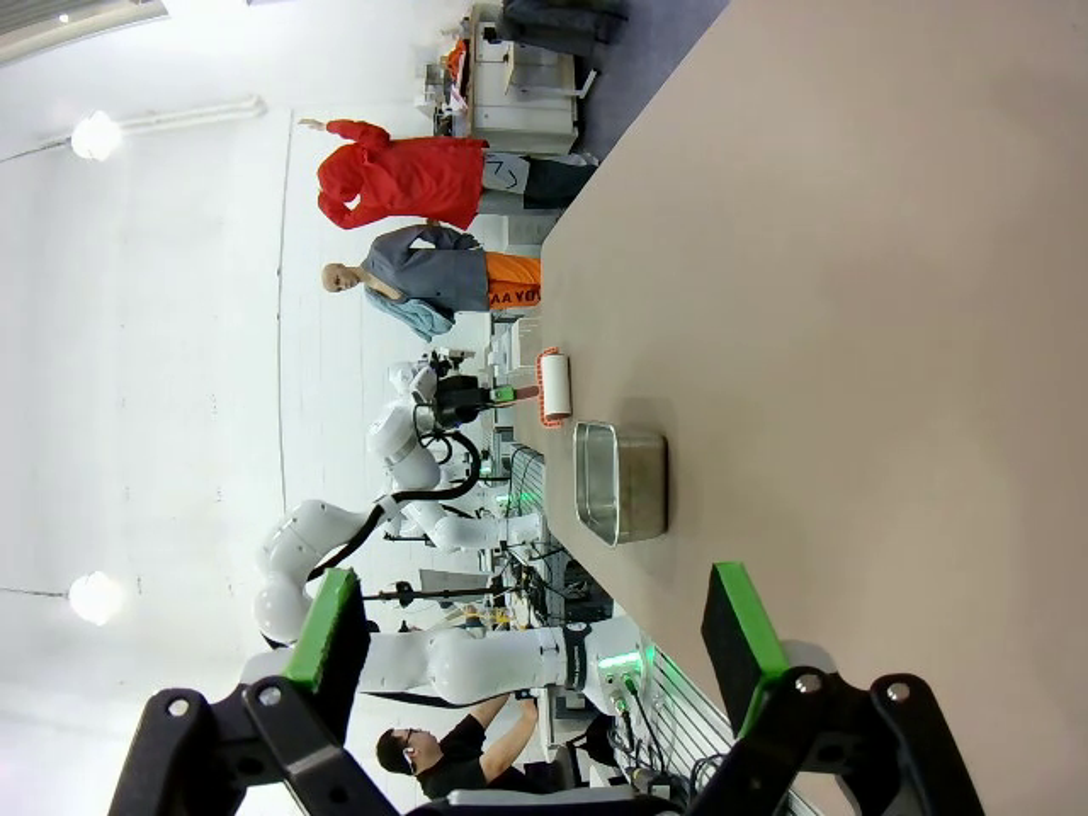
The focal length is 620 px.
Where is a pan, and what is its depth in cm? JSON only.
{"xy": [623, 483], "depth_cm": 58.5}
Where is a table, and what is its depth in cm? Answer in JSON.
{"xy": [850, 254], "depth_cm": 32.0}
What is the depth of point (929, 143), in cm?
24.4
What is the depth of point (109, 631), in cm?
370.0
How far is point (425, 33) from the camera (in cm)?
363.8
